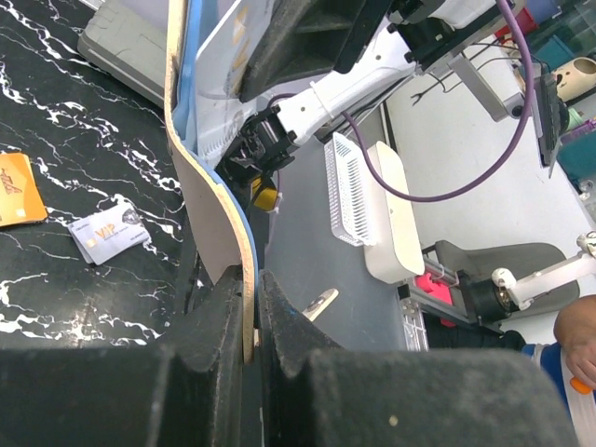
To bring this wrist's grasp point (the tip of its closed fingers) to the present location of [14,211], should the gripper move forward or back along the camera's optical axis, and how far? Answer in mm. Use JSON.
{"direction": "forward", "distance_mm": 259}

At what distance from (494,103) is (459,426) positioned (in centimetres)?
94.1

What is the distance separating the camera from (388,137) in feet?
10.084

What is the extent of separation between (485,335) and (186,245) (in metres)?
0.860

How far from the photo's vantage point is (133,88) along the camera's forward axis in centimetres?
60.7

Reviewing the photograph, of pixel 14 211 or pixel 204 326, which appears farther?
pixel 14 211

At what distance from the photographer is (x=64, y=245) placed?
17.41 inches

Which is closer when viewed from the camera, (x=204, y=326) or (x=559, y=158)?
(x=204, y=326)

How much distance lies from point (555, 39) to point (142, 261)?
10.069ft

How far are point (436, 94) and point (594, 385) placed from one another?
2.484 m

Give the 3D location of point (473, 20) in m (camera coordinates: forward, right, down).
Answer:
(0.515, 0.213, -0.247)

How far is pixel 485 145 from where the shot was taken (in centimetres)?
253.7

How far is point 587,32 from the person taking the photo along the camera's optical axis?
2631mm

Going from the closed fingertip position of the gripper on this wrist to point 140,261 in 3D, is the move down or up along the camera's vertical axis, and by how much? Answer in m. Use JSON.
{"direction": "down", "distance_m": 0.030}

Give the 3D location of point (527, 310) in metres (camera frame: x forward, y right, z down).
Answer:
(1.091, 0.585, 0.224)

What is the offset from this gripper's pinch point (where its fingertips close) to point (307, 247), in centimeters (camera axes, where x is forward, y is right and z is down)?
(61.7, 3.5, 2.6)

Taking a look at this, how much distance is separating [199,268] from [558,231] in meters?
2.151

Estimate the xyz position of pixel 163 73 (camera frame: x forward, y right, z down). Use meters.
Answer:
(0.622, -0.214, -0.239)

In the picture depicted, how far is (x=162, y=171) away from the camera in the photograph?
0.593m

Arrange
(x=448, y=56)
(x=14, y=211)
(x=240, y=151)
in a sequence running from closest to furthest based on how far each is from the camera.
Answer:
(x=14, y=211), (x=448, y=56), (x=240, y=151)

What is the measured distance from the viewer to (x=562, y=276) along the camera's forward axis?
0.997 meters

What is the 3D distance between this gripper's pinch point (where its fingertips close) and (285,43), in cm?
9.4

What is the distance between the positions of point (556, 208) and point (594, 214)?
0.230 meters

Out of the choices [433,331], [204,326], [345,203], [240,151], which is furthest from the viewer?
[433,331]

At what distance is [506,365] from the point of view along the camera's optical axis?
0.113 feet

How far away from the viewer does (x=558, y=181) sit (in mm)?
2246

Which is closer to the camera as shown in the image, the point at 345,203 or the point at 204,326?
the point at 204,326
